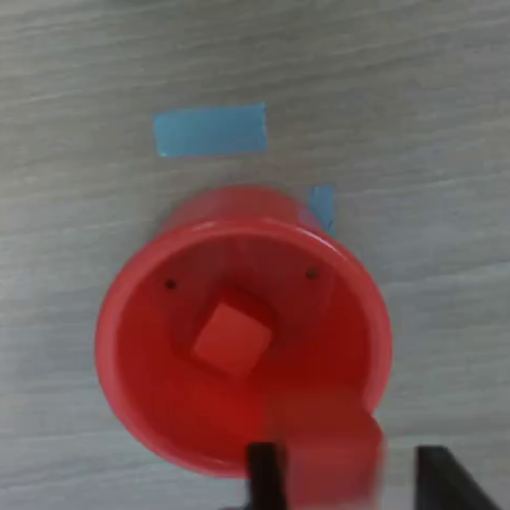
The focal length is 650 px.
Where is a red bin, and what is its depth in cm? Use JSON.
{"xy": [142, 360], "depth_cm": 23.8}
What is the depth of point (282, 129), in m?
0.25
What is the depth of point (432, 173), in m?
0.26
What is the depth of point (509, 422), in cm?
30.1
